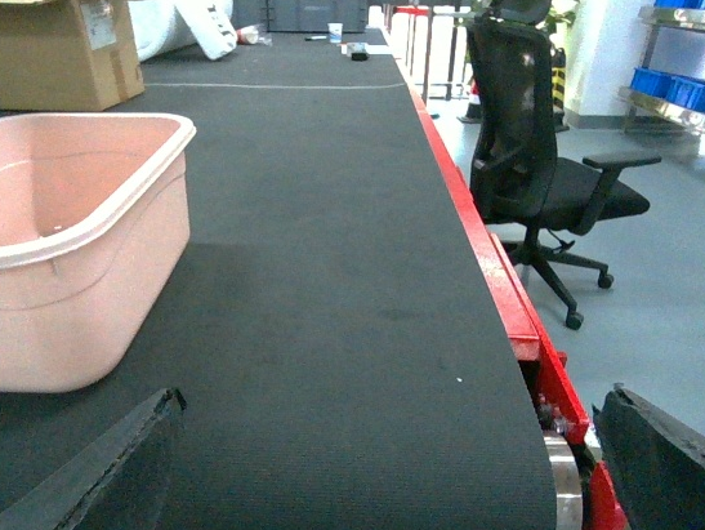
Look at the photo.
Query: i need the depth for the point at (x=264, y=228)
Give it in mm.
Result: 672 mm
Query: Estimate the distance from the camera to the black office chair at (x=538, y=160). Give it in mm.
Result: 1646 mm
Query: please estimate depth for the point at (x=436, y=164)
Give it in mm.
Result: 914 mm
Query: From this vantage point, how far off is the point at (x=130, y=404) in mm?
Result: 388 mm
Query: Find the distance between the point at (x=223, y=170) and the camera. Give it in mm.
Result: 872 mm
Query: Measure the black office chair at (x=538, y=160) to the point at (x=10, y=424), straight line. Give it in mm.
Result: 1589 mm
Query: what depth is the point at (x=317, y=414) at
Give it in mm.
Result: 387 mm
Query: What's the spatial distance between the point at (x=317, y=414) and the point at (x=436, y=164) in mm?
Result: 625 mm
